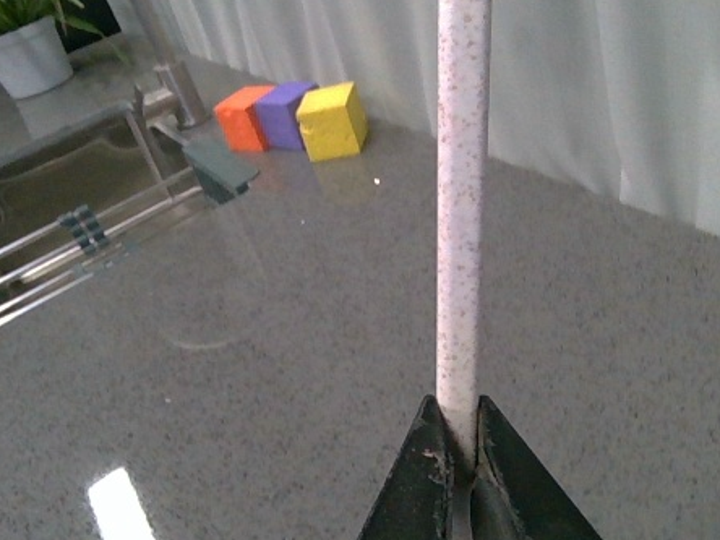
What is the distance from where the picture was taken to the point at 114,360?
1.799 feet

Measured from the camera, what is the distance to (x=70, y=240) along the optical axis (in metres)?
0.83

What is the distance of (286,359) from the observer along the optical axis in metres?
0.48

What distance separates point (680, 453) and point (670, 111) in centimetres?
23.9

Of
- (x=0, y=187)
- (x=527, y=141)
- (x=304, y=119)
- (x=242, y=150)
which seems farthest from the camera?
(x=0, y=187)

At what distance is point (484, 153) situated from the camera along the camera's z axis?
80 mm

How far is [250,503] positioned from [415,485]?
334 mm

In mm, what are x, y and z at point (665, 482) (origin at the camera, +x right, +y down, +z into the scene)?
(154, 107, 317)

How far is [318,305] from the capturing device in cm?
52.9

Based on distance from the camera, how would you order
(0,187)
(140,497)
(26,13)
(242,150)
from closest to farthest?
(140,497), (242,150), (0,187), (26,13)

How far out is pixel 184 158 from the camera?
0.90 m

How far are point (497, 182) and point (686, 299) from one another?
235 millimetres

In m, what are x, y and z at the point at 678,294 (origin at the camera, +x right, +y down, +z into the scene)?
(0.213, 0.016, 0.422)

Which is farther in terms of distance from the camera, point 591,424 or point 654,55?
point 654,55

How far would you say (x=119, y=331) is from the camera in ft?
1.92

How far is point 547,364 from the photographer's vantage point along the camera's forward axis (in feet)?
1.32

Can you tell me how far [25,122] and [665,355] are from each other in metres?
1.22

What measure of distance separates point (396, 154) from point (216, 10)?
55.3cm

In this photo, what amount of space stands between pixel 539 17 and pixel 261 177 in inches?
15.37

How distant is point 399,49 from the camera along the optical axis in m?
0.68

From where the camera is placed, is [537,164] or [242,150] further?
[242,150]

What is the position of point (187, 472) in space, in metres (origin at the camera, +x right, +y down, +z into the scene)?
(-0.111, 0.130, 0.418)

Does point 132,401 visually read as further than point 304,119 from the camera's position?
No
